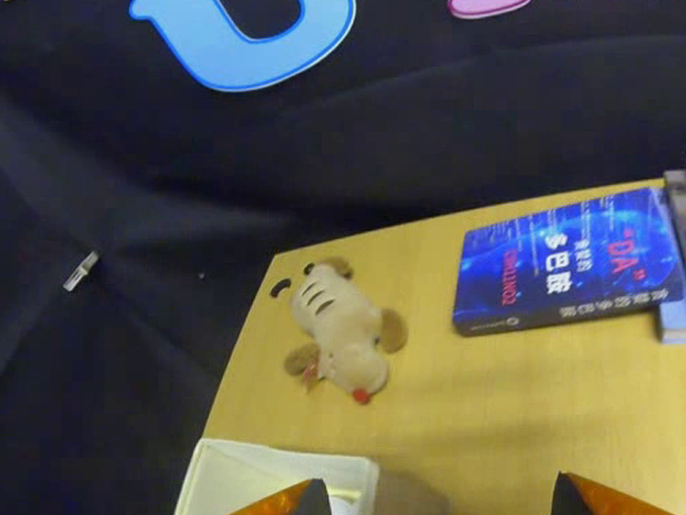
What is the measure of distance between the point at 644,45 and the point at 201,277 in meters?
1.11

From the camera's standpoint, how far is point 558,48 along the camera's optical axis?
1.732 ft

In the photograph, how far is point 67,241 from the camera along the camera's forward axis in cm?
100.8

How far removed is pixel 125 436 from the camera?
0.94 metres

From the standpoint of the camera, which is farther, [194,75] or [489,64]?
[194,75]

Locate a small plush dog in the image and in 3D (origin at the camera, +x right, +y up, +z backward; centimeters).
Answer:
[343,333], at (-0.2, -10.9, -55.7)

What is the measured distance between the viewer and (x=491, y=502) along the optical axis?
0.35m

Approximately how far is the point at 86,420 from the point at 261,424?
61.0 cm

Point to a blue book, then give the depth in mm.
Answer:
[567,261], 463 mm

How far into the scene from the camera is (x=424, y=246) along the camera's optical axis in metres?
0.71

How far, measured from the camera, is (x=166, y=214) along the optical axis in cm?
102.3

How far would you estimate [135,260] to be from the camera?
42.18 inches

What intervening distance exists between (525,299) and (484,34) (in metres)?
0.44

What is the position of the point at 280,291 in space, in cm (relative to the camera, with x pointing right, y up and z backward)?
(-12.1, -7.1, -84.9)

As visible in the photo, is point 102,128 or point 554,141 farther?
point 102,128

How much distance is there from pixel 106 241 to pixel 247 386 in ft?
2.11

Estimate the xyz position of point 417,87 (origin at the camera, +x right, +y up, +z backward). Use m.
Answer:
(0.102, 0.307, -0.647)

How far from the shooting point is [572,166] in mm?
666

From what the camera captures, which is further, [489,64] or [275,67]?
[275,67]
